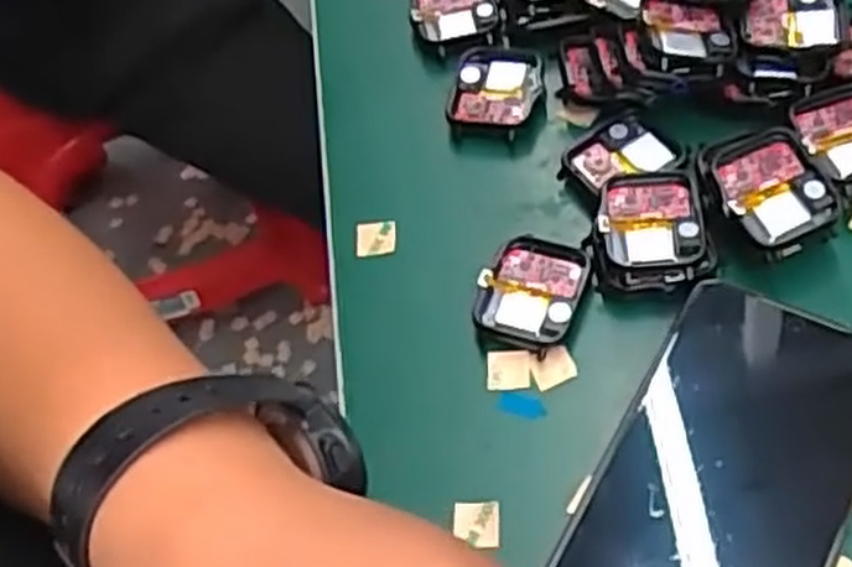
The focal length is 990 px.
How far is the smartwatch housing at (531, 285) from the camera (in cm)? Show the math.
Opposite edges: (476, 282), (589, 282)
Real size ≈ 4.2 cm
Size in pixels = 589 - 476 = 113 px
Distance from the camera = focal length × real size / size in pixels = 990 × 4.2 / 113 = 36.8 cm
